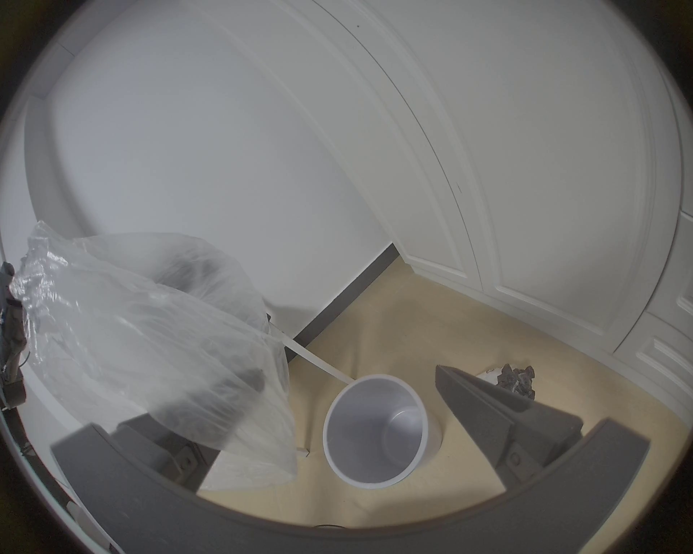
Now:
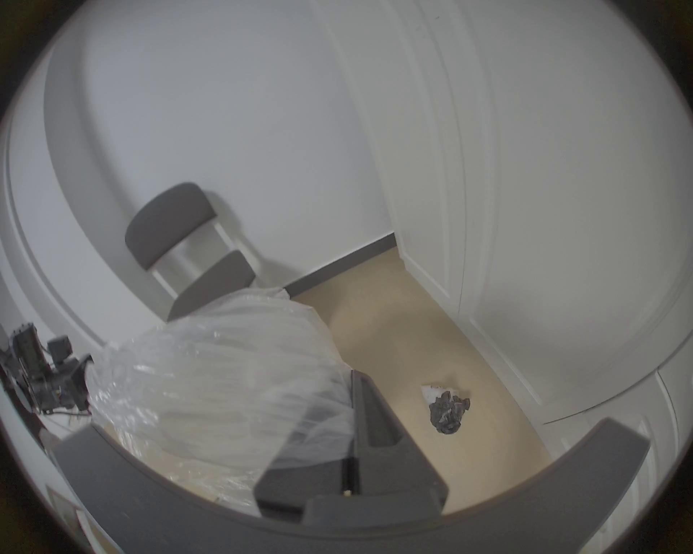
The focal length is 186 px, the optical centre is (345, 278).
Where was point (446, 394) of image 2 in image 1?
[506, 367]
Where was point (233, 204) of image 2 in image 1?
[233, 261]
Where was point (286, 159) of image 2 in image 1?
[271, 205]
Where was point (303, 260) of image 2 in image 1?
[313, 297]
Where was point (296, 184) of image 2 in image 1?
[286, 226]
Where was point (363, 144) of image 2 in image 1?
[335, 172]
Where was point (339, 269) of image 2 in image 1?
[351, 296]
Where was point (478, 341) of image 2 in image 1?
[513, 308]
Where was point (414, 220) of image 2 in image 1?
[406, 218]
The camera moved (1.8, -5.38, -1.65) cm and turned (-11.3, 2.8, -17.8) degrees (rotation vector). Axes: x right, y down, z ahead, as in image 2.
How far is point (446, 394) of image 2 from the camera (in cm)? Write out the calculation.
Same point in image 1: (506, 367)
Lens distortion: too large to triangulate
Depth by eye ≈ 34.4 cm
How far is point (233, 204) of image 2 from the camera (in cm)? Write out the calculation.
Same point in image 1: (233, 261)
Lens distortion: too large to triangulate
Depth by eye ≈ 69.6 cm
